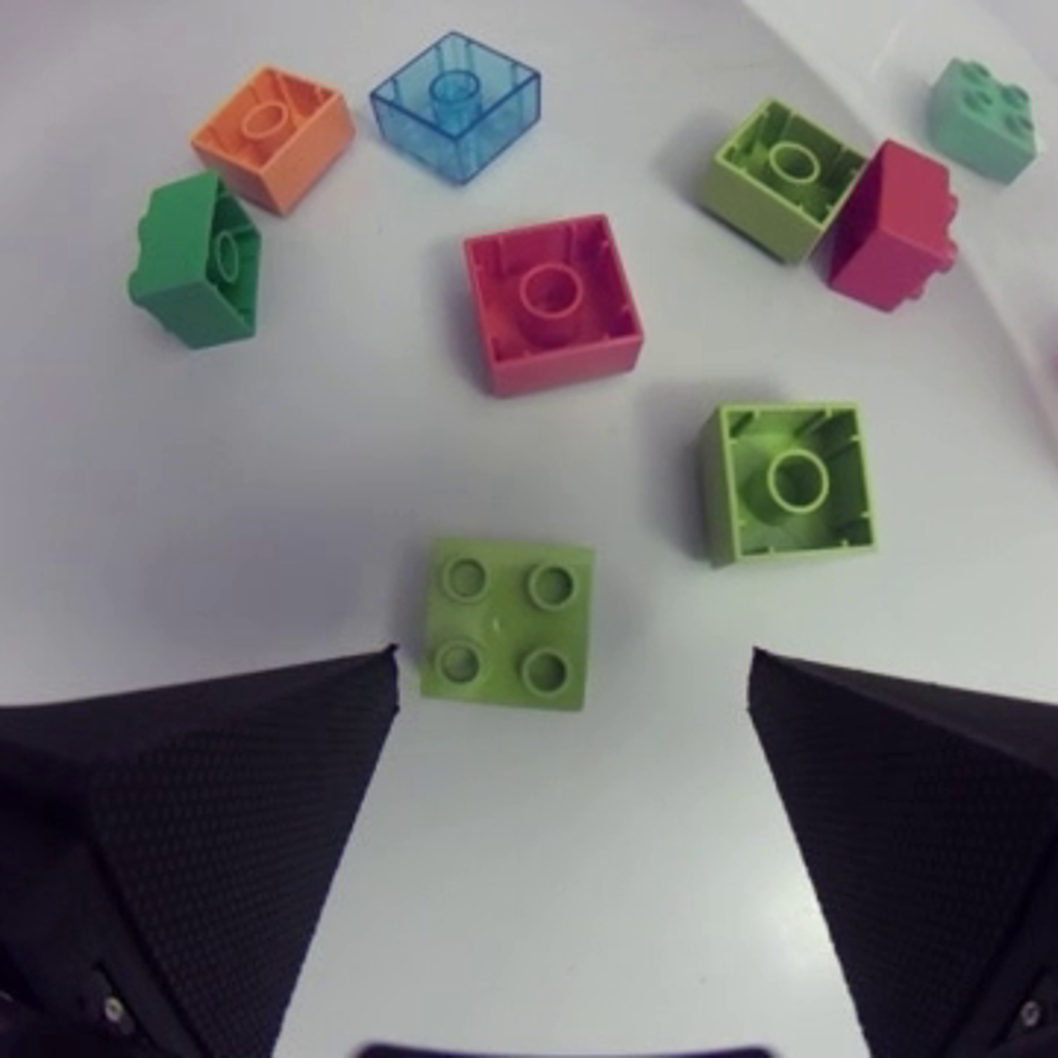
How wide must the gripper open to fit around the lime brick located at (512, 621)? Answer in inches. Roughly 1.2 inches.
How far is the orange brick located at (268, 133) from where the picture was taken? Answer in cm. Close to 13.9 centimeters.
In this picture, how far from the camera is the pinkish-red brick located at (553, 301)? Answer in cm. I'd estimate 14.2 centimeters.
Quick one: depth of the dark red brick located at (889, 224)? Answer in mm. It's about 132 millimeters away.
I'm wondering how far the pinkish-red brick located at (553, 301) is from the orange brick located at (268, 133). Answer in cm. roughly 8.9 centimeters
